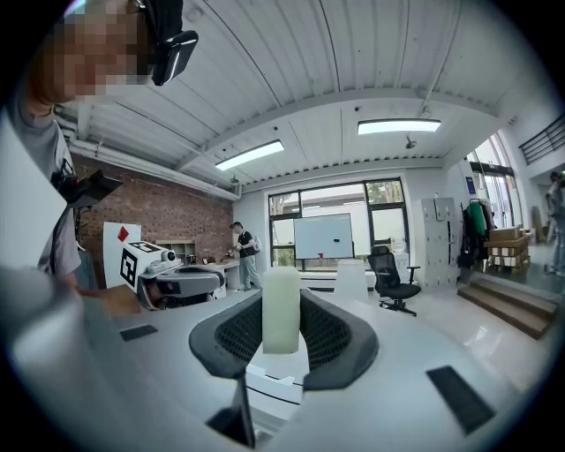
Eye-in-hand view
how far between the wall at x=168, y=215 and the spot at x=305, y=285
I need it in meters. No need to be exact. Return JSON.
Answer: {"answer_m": 3.2}
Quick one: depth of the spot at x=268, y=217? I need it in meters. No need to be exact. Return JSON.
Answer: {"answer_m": 3.7}
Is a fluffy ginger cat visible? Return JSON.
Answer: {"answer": false}
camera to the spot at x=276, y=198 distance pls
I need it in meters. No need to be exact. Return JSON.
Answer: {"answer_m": 3.7}
